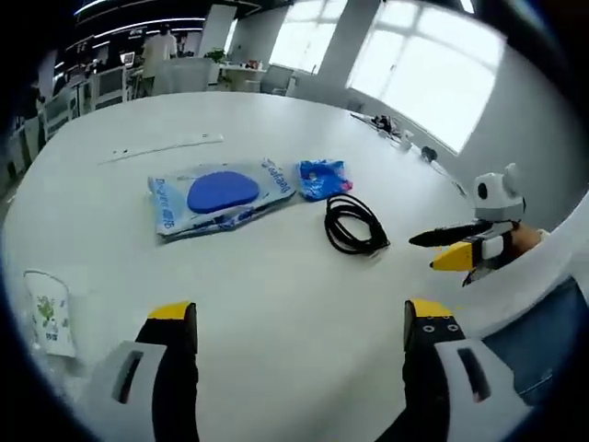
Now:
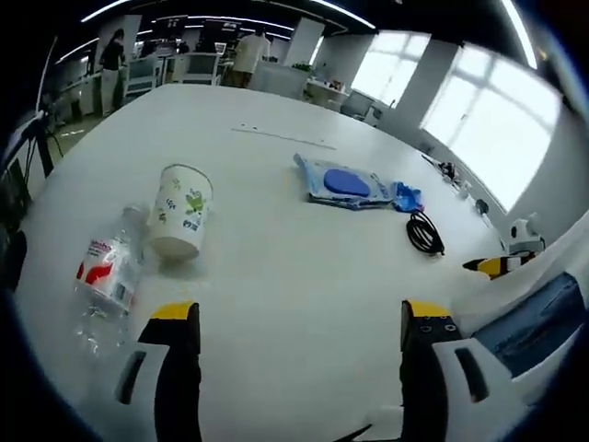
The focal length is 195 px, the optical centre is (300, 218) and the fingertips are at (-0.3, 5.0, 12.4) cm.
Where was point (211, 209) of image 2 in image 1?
[68, 295]
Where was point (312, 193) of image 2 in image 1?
[164, 231]
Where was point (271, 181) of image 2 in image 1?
[125, 227]
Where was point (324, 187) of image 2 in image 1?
[187, 211]
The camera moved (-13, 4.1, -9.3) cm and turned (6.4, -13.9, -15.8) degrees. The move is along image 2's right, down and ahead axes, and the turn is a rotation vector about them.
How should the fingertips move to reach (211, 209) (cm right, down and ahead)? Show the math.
Match in image 1: (68, 295)
Lens distortion: too large to triangulate
Depth by eye ≈ 23.9 cm
Right of the camera ≈ -11.9 cm
Down from the camera ≈ -1.2 cm
Offset = (right, down, depth) − fingertips = (-11.9, -1.2, 23.9) − (-0.3, 5.0, 12.4) = (-11.6, -6.2, 11.5) cm
Between the fingers? no
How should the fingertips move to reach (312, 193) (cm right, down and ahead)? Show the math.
Match in image 1: (164, 231)
Lens distortion: too large to triangulate
Depth by eye ≈ 31.3 cm
Right of the camera = (x − centre x) × depth ÷ focal length = (312 − 300) × 31.3 ÷ 195 = 1.9 cm
Down from the camera = (y − centre y) × depth ÷ focal length = (193 − 218) × 31.3 ÷ 195 = -4.0 cm
Offset = (right, down, depth) − fingertips = (1.9, -4.0, 31.3) − (-0.3, 5.0, 12.4) = (2.2, -9.0, 18.9) cm
Between the fingers? no
